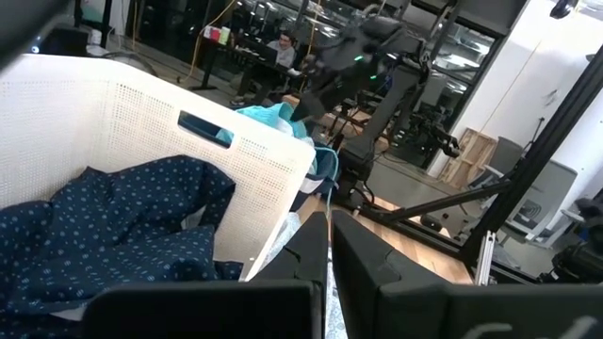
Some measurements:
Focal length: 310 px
<question>How much farther from the camera is the point at (255,247) than the point at (251,323)? A rough figure will do.</question>
<answer>about 37 cm</answer>
<question>What depth does the camera see the point at (53,56) at? A rough figure will do.</question>
<answer>about 32 cm</answer>
<question>is the point at (255,243) more distant from the lens than the point at (142,265)
Reply YES or NO.</question>
<answer>YES</answer>
<question>What's the depth to the point at (83,99)? A rough figure will do.</question>
<answer>about 37 cm</answer>
<question>How far from the camera would you say the point at (374,246) is? A rough figure will do.</question>
<answer>about 8 cm</answer>
<question>How much is the distance from the point at (83,99) to the point at (251,323)? A rough figure will do.</question>
<answer>about 44 cm</answer>
